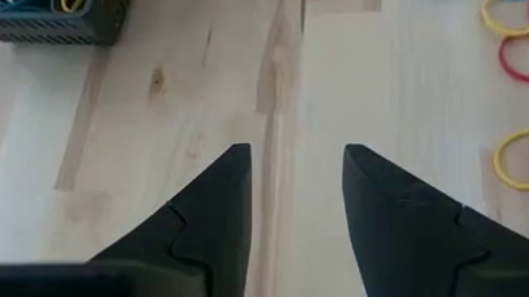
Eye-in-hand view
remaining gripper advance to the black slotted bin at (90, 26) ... 15.7cm
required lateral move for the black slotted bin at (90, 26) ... left
